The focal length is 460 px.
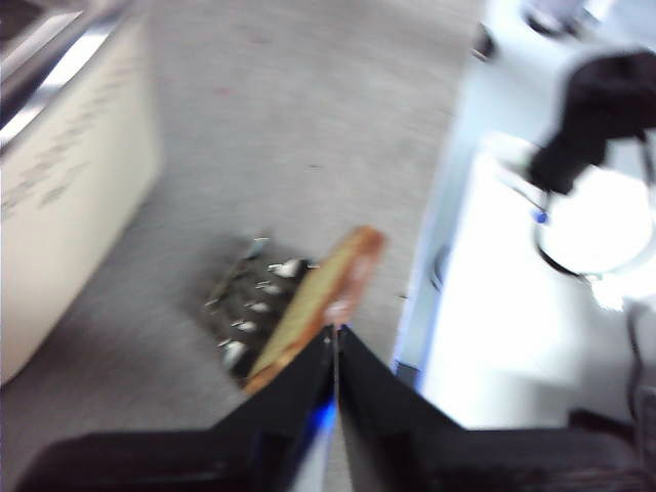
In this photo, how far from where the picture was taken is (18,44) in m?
0.250

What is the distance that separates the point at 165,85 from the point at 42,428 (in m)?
0.342

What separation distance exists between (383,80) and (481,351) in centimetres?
33.5

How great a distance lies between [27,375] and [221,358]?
13.7 centimetres

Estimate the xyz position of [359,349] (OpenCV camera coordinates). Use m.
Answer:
(0.006, 0.025, 0.113)

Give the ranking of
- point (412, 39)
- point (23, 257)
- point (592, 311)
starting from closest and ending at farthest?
1. point (23, 257)
2. point (592, 311)
3. point (412, 39)

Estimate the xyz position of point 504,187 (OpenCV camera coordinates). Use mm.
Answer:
(184, -65, 509)

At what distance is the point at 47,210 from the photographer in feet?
0.892

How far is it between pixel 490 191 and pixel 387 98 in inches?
6.33

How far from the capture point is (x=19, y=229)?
25.6 centimetres

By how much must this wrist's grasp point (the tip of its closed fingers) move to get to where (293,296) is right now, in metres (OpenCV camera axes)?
(-0.038, 0.014, 0.283)

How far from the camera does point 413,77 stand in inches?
22.50

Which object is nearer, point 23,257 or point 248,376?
point 23,257

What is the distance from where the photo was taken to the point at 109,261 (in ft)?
1.282

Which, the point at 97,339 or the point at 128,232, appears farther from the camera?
the point at 128,232

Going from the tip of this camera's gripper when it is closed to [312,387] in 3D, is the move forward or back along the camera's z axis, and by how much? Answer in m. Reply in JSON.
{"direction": "back", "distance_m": 0.030}

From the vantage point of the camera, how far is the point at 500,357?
413 millimetres

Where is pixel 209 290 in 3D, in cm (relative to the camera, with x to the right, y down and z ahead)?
(-10.7, 3.7, 39.6)

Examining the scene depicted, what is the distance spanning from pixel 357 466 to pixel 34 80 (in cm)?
25.0

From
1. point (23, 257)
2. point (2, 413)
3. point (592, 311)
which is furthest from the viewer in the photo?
point (592, 311)

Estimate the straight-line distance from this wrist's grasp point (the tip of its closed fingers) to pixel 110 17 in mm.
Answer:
260

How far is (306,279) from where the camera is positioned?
1.364ft

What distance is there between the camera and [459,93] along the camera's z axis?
571 millimetres

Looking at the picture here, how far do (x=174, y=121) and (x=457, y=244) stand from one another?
1.019ft

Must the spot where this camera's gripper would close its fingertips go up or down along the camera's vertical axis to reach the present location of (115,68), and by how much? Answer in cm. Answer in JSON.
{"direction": "up", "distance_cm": 13.7}

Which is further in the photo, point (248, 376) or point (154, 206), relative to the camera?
point (154, 206)

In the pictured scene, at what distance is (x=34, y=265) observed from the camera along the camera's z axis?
0.924 ft
